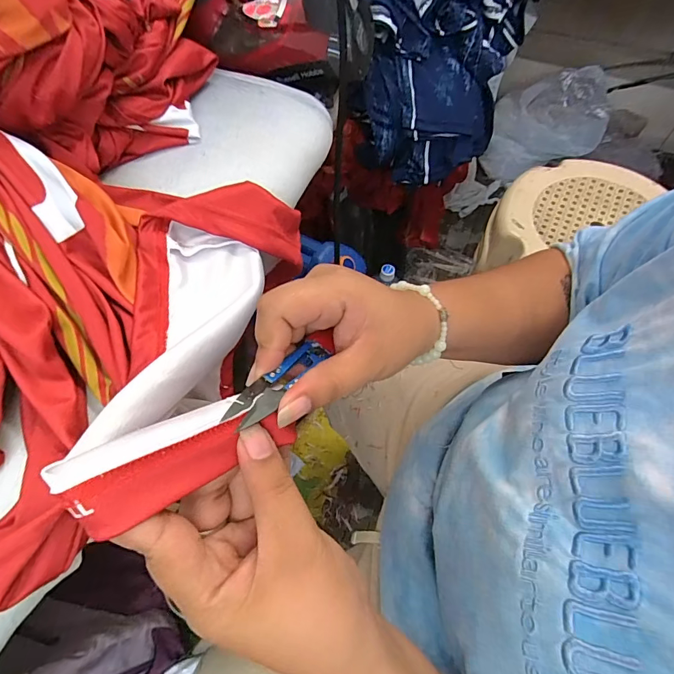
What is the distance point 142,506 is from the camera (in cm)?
16.4

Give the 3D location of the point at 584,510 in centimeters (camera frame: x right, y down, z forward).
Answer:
(12.2, 8.5, 20.5)

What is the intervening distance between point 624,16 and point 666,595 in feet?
5.237

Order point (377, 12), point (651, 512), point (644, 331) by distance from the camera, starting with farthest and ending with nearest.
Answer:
point (377, 12), point (644, 331), point (651, 512)

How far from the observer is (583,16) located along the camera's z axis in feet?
3.851

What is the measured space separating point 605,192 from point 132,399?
2.670 feet

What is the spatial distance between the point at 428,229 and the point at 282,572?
3.059ft

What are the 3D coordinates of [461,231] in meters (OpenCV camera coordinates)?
(0.402, -0.340, 1.342)

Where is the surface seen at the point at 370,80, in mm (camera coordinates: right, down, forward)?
(58, -439, 712)

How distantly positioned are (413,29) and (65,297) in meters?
0.667

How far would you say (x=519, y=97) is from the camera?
1302 millimetres

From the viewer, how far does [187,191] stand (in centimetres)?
40.2

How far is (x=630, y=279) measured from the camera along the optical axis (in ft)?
0.799

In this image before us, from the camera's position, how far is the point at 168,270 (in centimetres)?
33.6

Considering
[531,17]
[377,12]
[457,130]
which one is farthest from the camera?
[531,17]

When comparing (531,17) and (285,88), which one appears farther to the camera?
(531,17)

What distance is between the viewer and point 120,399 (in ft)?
0.665

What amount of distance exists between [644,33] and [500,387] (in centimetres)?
149.3

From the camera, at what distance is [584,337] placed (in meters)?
0.248

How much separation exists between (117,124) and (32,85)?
11.1 cm

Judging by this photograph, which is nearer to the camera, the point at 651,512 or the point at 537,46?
the point at 651,512

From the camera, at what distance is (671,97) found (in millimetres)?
1315

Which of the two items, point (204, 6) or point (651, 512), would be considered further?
point (204, 6)
